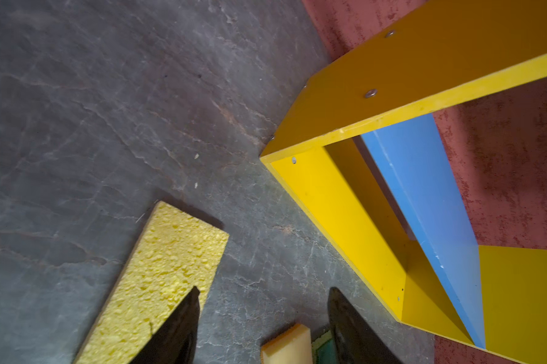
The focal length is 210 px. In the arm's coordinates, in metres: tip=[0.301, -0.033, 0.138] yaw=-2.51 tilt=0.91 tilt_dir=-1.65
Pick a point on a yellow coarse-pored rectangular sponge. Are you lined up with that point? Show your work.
Yellow coarse-pored rectangular sponge: pixel (175, 258)
Where the gripper would land if lowered straight down: (176, 264)
Error right in the picture ~ -0.001 m
Error up in the picture ~ 0.005 m
Picture right, in the arm's axes = (cos(yaw), sin(yaw)) = (cos(-2.51), sin(-2.51)) = (-0.807, -0.590)
Picture up, in the arm's axes = (-sin(yaw), cos(yaw)) = (0.590, -0.807)
Move = error right * picture right + error up * picture up = -0.001 * (-0.807, -0.590) + 0.005 * (0.590, -0.807) = (0.004, -0.003) m
New position = tip + move = (0.301, -0.033) + (0.004, -0.003) = (0.305, -0.036) m
Distance to move = sqrt(0.004**2 + (-0.003)**2) = 0.005 m
Lined up (within 0.02 m)? 0.005 < 0.02, so yes
